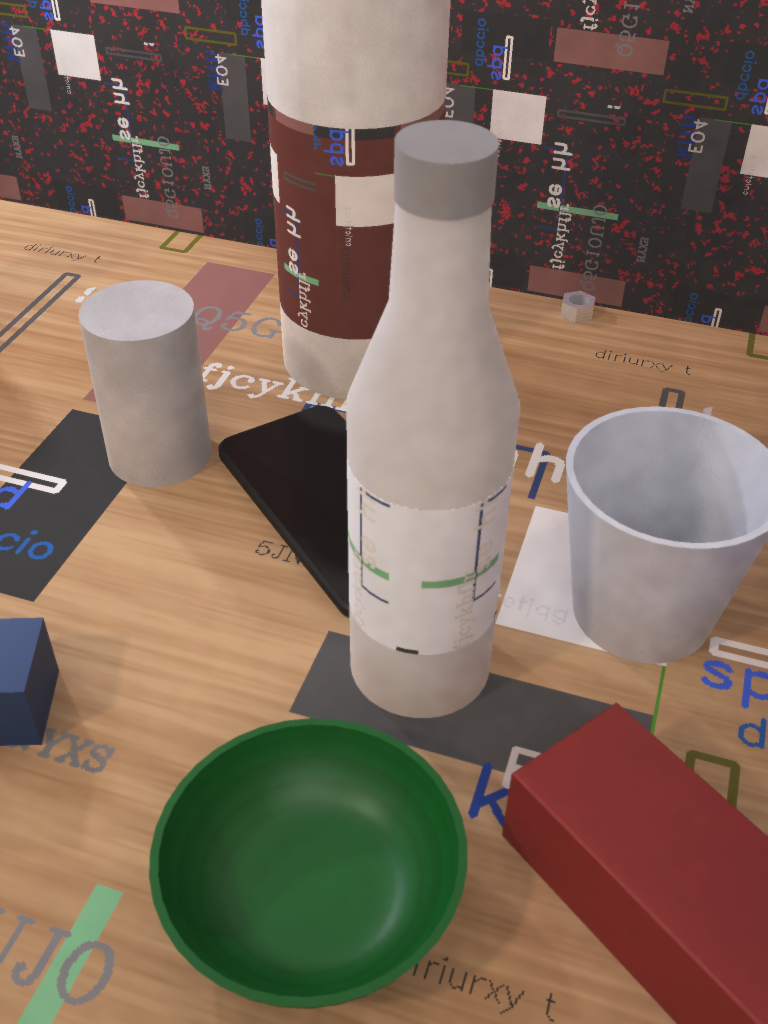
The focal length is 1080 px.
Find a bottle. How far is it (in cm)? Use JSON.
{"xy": [431, 438], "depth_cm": 34.9}
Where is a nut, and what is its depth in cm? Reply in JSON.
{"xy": [577, 306], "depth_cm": 66.2}
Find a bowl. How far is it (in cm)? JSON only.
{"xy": [308, 863], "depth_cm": 39.1}
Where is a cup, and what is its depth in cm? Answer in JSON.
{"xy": [668, 499], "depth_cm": 48.7}
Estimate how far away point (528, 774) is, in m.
0.376
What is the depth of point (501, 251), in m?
0.867
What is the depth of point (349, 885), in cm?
38.5
